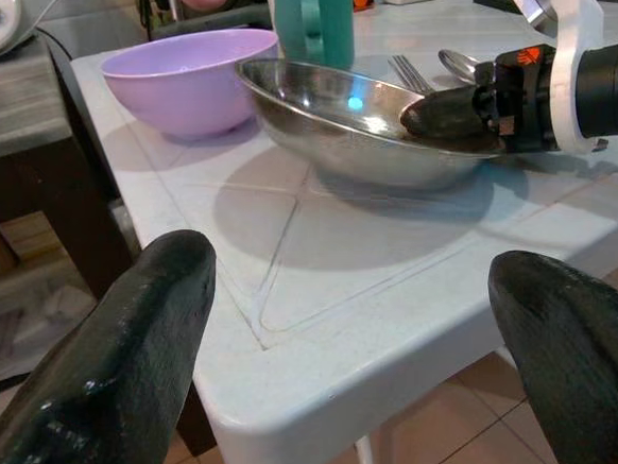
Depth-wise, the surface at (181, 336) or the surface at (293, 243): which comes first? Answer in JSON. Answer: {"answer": "surface at (181, 336)"}
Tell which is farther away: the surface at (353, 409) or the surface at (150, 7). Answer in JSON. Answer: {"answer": "surface at (150, 7)"}
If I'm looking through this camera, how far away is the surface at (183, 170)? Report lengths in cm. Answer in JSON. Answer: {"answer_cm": 32}
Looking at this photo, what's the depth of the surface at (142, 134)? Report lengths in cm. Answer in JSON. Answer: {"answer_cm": 39}
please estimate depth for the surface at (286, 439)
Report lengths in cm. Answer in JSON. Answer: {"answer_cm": 16}
